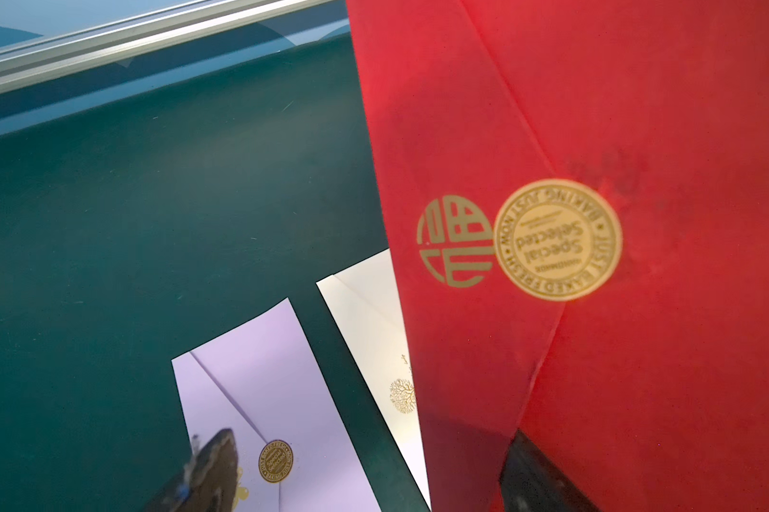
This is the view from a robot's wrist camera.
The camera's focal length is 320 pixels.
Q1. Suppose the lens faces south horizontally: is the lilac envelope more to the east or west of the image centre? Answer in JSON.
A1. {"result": "east"}

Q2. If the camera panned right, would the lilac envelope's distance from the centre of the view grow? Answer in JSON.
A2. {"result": "yes"}

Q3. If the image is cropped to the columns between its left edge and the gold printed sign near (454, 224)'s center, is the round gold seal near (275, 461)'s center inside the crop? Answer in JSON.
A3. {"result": "yes"}

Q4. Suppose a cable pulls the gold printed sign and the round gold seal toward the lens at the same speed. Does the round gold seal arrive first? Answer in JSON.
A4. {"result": "no"}

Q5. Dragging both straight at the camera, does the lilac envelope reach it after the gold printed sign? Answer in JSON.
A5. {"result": "yes"}

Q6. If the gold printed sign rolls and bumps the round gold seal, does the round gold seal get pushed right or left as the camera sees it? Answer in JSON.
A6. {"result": "left"}

